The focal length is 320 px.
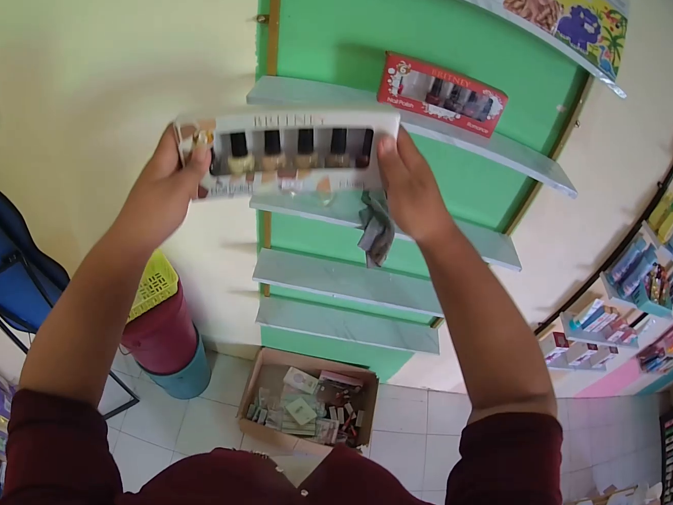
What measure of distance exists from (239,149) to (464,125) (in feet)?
1.277

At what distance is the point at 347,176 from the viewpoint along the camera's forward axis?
1.072 feet

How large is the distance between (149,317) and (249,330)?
1.618 ft

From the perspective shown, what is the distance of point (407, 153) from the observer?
0.301 m

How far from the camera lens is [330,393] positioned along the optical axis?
55.15 inches

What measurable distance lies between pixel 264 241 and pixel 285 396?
2.768 feet

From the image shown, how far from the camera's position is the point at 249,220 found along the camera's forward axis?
2.519 feet

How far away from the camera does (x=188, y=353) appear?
3.378 ft

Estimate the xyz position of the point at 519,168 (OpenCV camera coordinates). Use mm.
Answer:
(331, -155, 481)

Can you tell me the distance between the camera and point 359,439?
1.254 meters

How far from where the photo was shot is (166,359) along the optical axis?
2.952 feet

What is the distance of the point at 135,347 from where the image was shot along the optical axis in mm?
803

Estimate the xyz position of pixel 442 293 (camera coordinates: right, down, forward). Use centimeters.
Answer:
(11.9, 4.2, 33.4)

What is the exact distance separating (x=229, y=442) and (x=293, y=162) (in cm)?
132.4

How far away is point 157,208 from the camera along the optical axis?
239mm

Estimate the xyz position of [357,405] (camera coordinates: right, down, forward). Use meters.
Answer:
(0.121, 0.719, 1.367)

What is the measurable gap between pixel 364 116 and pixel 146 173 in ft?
0.700

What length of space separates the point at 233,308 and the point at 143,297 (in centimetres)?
36.7
